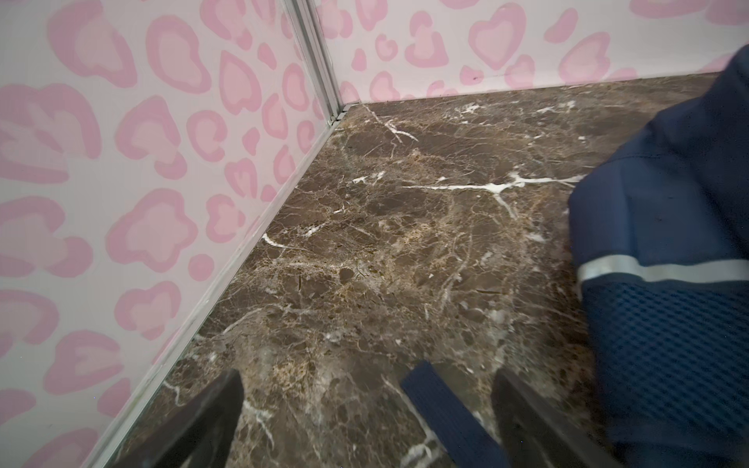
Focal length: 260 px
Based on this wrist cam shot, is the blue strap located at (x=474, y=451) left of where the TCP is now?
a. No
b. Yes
a
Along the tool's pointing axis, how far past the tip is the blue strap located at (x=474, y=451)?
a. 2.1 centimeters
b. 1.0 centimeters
a
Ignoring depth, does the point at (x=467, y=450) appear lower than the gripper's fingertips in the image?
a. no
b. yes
b
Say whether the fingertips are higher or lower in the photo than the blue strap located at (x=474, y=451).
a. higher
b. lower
a
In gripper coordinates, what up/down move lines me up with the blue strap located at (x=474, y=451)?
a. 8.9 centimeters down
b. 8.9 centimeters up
a
